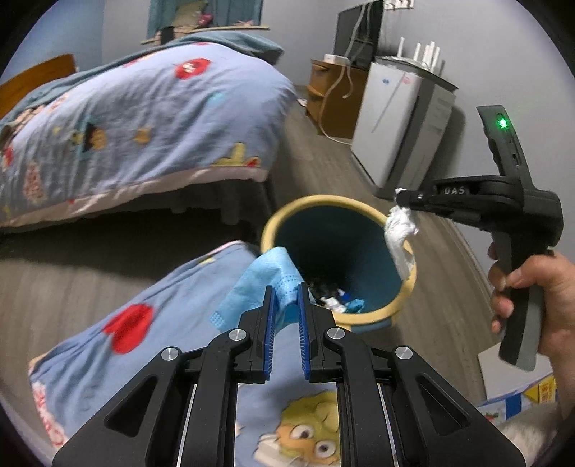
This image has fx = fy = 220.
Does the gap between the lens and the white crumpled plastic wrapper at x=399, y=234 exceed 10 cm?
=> yes
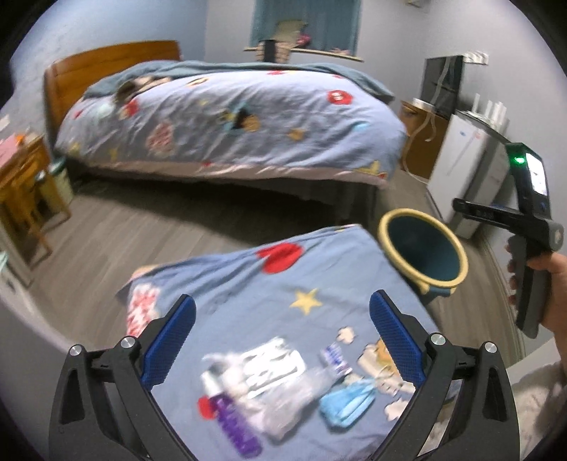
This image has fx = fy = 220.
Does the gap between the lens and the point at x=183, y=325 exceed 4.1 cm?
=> yes
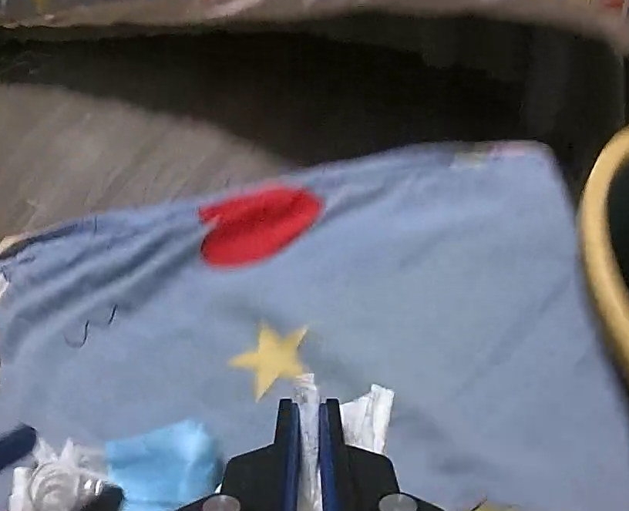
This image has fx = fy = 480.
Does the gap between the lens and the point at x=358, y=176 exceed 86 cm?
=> no
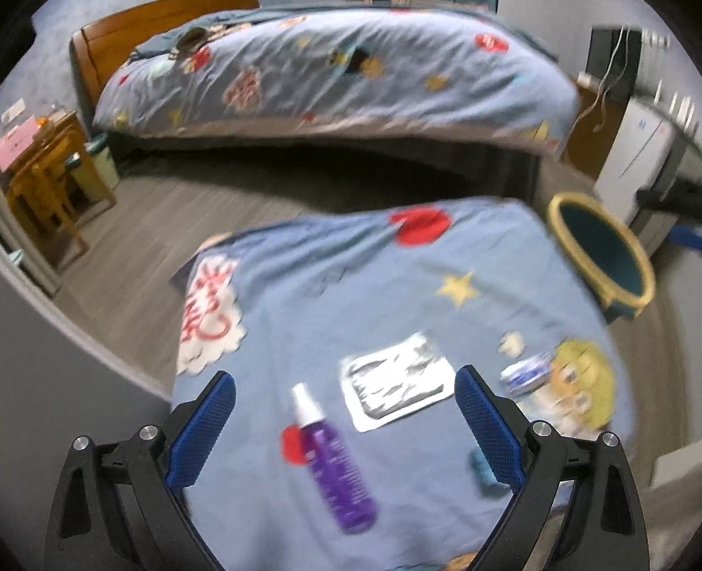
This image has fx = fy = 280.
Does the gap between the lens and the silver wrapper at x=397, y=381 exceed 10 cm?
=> yes
